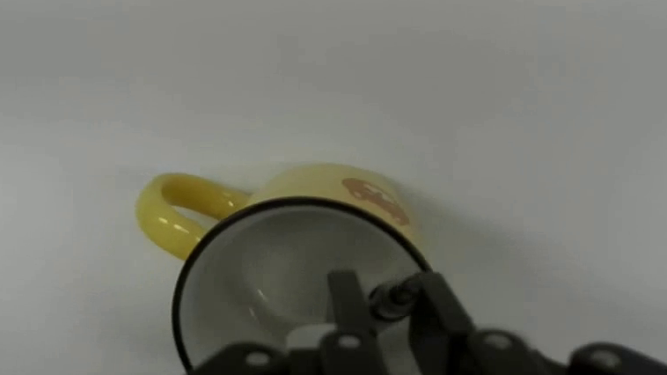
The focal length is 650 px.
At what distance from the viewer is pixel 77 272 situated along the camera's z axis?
12.29 inches

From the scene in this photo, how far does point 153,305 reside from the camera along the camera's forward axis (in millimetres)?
314

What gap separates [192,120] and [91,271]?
95 mm

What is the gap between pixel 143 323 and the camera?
317 mm

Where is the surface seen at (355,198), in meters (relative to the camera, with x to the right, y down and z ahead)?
(0.007, 0.004, 0.229)

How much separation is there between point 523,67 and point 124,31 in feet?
0.548

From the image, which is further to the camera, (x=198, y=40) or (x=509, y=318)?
(x=509, y=318)

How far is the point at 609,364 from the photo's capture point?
0.120 meters

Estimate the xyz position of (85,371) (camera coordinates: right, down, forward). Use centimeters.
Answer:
(-13.2, 9.8, 32.8)

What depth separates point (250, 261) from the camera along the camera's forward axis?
0.283m

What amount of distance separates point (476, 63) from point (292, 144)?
83mm

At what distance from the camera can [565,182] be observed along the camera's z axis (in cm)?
28.3

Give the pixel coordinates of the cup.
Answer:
[289, 183]

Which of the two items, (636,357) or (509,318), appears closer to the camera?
(636,357)

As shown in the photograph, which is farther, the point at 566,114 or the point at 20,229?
the point at 20,229

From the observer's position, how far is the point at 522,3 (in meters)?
0.265

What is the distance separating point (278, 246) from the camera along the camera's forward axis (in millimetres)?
288

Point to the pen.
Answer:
(388,302)

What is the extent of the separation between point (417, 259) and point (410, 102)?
0.093 metres
